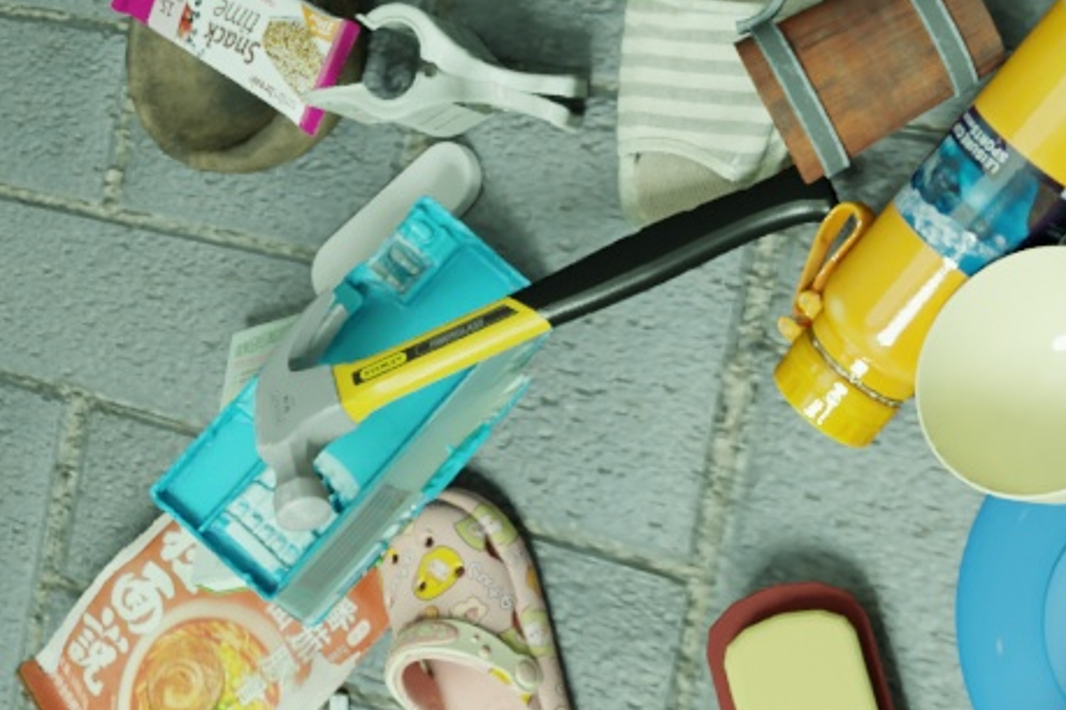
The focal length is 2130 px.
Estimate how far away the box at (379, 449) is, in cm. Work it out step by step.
Edges: (509, 262), (224, 566)
Actual span across the view ≈ 22.6 cm
Span in pixels = √((509 - 224)² + (566 - 262)²) = 417 px
Distance from the camera = focal length · actual span / span in pixels = 2130 · 22.6 / 417 = 115.4 cm
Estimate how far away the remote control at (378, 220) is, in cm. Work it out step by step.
Edges: (313, 293), (475, 154)
Actual span across the view ≈ 12.7 cm
Span in pixels = √((475 - 313)² + (293 - 154)²) = 213 px
Distance from the camera = focal length · actual span / span in pixels = 2130 · 12.7 / 213 = 127.0 cm
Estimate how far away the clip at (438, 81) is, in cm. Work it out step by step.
Edges: (309, 100), (584, 87)
Actual span across the view ≈ 15.3 cm
Span in pixels = √((584 - 309)² + (100 - 87)²) = 275 px
Distance from the camera = focal length · actual span / span in pixels = 2130 · 15.3 / 275 = 118.5 cm
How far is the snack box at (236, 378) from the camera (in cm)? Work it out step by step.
Edges: (293, 316), (241, 586)
Actual span across the view ≈ 16.1 cm
Span in pixels = √((293 - 241)² + (586 - 316)²) = 275 px
Distance from the camera = focal length · actual span / span in pixels = 2130 · 16.1 / 275 = 124.7 cm
